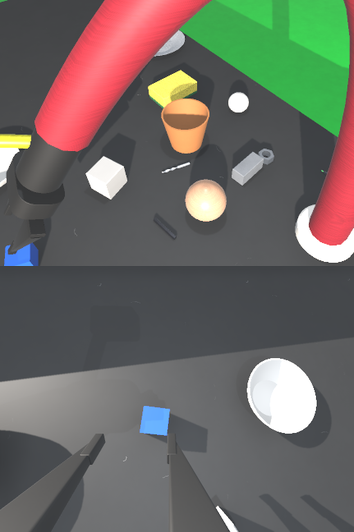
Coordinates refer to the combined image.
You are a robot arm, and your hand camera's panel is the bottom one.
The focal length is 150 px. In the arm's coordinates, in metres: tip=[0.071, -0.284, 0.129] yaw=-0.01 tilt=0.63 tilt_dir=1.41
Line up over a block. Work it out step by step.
Block: pixel (155, 420)
Spot straight below the gripper: (143, 434)
Error right in the picture ≈ 0.016 m
Error up in the picture ≈ 0.017 m
Picture right, in the arm's axes = (cos(yaw), sin(yaw)) = (cos(-0.01), sin(-0.01)) = (1.000, -0.010)
Picture up, in the arm's axes = (-sin(yaw), cos(yaw)) = (0.010, 1.000)
Move = error right · picture right + error up · picture up = 0.016 · (1.000, -0.010) + 0.017 · (0.010, 1.000) = (0.016, 0.017) m
Goal = tip + move = (0.071, -0.284) + (0.016, 0.017) = (0.087, -0.267) m
Distance to move = √(0.016² + 0.017²) = 0.023 m
Lined up to begin with (within 0.02 m)? 0.023 ≥ 0.02, so no
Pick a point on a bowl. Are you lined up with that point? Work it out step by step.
Bowl: pixel (281, 395)
Spot straight below the gripper: (143, 434)
Error right in the picture ≈ 0.249 m
Error up in the picture ≈ 0.067 m
Picture right, in the arm's axes = (cos(yaw), sin(yaw)) = (cos(-0.01), sin(-0.01)) = (1.000, -0.010)
Picture up, in the arm's axes = (-sin(yaw), cos(yaw)) = (0.010, 1.000)
Move = error right · picture right + error up · picture up = 0.249 · (1.000, -0.010) + 0.067 · (0.010, 1.000) = (0.250, 0.065) m
Goal = tip + move = (0.071, -0.284) + (0.250, 0.065) = (0.321, -0.219) m
Distance to move = √(0.250² + 0.065²) = 0.258 m
Lined up (within 0.02 m)? 0.258 ≥ 0.02, so no
